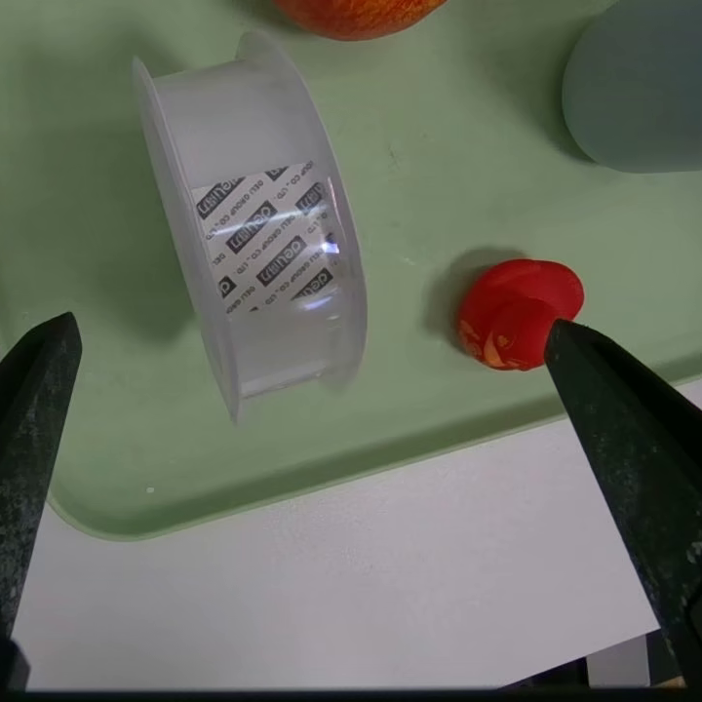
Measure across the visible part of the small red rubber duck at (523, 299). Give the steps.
Real size: about 5.0 cm
Opposite edges: (481, 362), (550, 262)
Apparent size = sqrt((550 - 481)^2 + (362 - 262)^2) = 121 px
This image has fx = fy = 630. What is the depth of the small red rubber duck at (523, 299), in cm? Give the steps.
Distance = focal length * real size / apparent size = 630 * 5.0 / 121 = 26.0 cm
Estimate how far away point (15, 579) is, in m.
0.088
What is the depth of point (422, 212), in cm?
25.4
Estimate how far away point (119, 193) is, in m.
0.228
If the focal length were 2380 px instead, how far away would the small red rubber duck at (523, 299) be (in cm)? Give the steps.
Distance = focal length * real size / apparent size = 2380 * 5.0 / 121 = 98.3 cm
